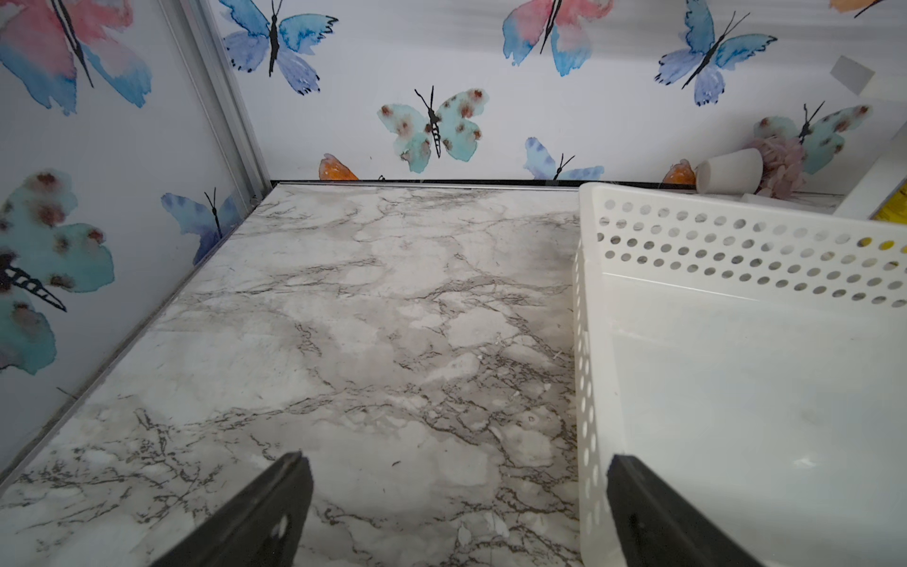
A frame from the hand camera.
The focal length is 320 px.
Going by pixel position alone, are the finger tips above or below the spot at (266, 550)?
above
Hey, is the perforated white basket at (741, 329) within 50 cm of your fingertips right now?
yep
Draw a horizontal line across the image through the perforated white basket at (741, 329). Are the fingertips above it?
nope
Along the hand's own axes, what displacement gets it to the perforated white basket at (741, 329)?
right by 23.1 cm, down by 5.6 cm, forward by 15.4 cm
